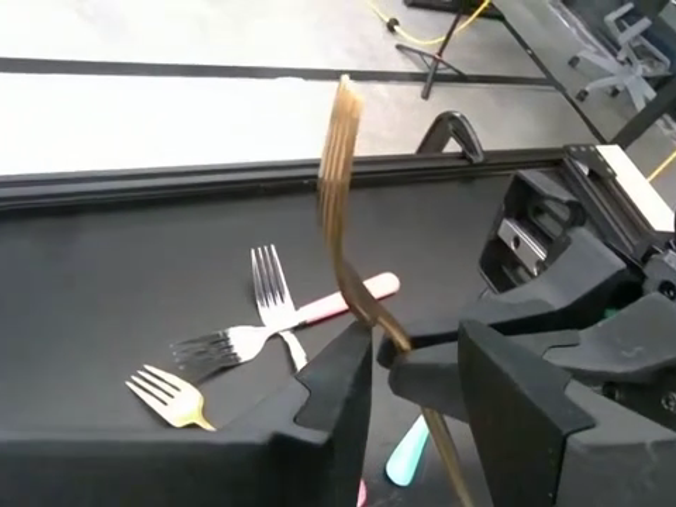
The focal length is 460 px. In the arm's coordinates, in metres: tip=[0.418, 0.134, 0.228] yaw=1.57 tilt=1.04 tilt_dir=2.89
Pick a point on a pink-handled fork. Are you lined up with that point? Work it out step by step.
Pink-handled fork: pixel (328, 306)
Going straight down, the gripper lands at: (396, 354)
Gap right in the picture ≈ 0.041 m (as if seen from straight overhead; perspective puts the point's pixel left of the landing spot)
Gap up in the picture ≈ 0.137 m
Picture right, in the arm's axes = (cos(yaw), sin(yaw)) = (cos(1.57), sin(1.57)) = (0.001, 1.000)
Picture up, in the arm's axes = (-sin(yaw), cos(yaw)) = (-1.000, 0.001)
Move = gap right × picture right + gap up × picture up = 0.041 × (0.001, 1.000) + 0.137 × (-1.000, 0.001) = (-0.137, 0.041) m
New position = tip + move = (0.418, 0.134) + (-0.137, 0.041) = (0.281, 0.175) m
Distance to move = √((-0.137)² + 0.041²) = 0.143 m
Lined up (within 0.02 m)? 0.143 ≥ 0.02, so no
